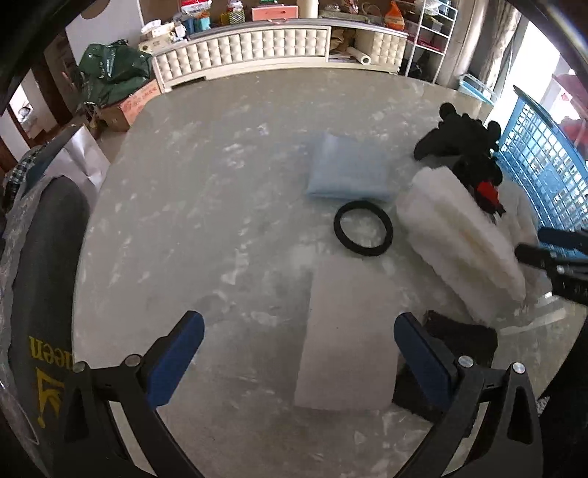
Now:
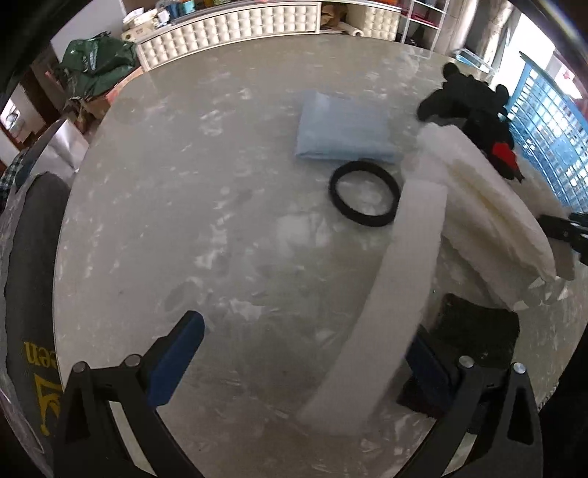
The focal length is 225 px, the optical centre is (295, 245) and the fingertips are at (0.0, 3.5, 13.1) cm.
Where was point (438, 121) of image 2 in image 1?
[432, 162]
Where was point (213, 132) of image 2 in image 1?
[236, 164]
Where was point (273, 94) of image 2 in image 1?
[288, 131]
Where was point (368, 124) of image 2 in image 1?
[370, 166]
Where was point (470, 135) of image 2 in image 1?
[459, 174]
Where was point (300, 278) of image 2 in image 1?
[309, 296]
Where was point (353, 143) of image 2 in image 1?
[356, 185]
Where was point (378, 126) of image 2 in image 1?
[378, 168]
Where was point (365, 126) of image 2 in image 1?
[367, 169]
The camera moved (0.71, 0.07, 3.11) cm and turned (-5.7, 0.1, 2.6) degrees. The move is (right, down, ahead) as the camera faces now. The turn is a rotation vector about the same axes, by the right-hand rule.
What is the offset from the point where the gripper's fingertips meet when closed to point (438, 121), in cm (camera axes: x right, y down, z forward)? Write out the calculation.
Match in image 1: (432, 162)
Lens distortion: too large to triangulate
Estimated depth ≈ 16.8 cm
Right of the camera ≈ 14.4 cm
Down from the camera ≈ -12.6 cm
From the fingertips = (right, down, depth) − fingertips = (14.4, -12.6, 16.8) − (0.0, 3.5, 13.1) = (14.4, -16.1, 3.7) cm
Between the fingers? no
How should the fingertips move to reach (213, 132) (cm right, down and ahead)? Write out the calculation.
Match in image 1: (236, 164)
Lens distortion: too large to triangulate
Estimated depth ≈ 16.6 cm
Right of the camera ≈ -7.1 cm
Down from the camera ≈ -9.7 cm
From the fingertips = (right, down, depth) − fingertips = (-7.1, -9.7, 16.6) − (0.0, 3.5, 13.1) = (-7.1, -13.2, 3.5) cm
Between the fingers? no
